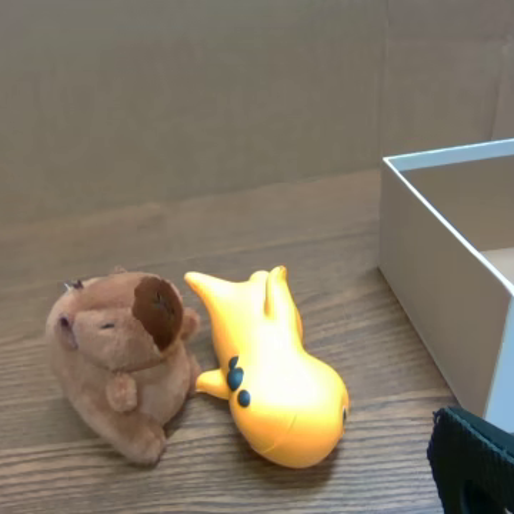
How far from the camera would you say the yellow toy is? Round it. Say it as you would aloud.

Twenty-four centimetres.

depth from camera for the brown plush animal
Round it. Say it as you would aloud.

Twenty-five centimetres.

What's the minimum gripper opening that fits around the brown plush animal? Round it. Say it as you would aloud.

Ten centimetres.

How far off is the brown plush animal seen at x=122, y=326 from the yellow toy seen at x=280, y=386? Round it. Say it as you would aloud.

Nine centimetres.

